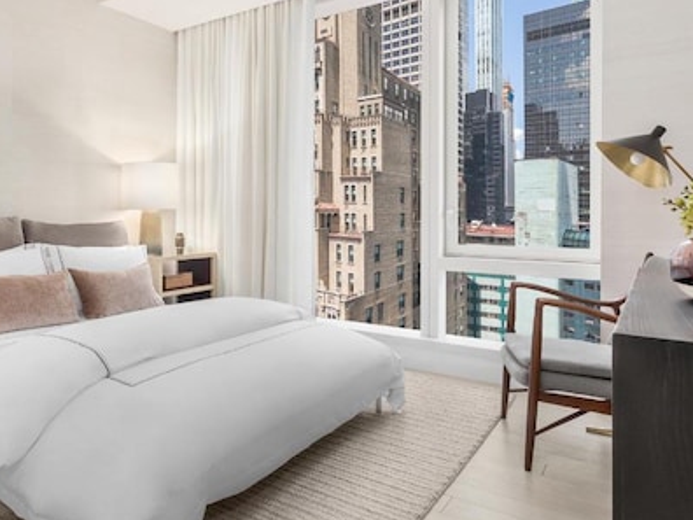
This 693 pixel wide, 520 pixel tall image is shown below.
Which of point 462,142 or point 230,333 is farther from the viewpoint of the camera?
point 462,142

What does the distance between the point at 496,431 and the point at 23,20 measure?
12.2ft

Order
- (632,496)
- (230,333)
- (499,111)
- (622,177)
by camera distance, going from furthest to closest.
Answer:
(499,111) → (622,177) → (230,333) → (632,496)

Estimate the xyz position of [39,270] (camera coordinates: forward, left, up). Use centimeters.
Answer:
(284, 169, -6)

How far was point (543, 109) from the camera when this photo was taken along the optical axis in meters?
3.55

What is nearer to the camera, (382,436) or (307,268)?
(382,436)

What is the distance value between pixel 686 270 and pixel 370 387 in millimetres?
1564

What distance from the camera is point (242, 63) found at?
4148 mm

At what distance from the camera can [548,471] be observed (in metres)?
2.42

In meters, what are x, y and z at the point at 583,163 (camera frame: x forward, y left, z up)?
(3.45, -1.36, 0.57)

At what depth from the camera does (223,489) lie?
1724 millimetres

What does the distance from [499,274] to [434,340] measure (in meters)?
0.60

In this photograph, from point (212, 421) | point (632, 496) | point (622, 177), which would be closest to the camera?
point (632, 496)

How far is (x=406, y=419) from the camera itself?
9.49 feet

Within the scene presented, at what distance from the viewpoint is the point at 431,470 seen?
7.73 ft

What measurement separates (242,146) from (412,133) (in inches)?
50.6

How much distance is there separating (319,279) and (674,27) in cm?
265

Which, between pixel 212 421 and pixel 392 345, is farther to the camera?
pixel 392 345

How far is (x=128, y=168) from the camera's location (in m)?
3.95

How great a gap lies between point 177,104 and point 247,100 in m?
0.76

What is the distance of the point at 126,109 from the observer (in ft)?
13.4

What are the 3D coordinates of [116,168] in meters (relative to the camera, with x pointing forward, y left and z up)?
(4.06, 1.79, 0.71)

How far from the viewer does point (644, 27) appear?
297cm
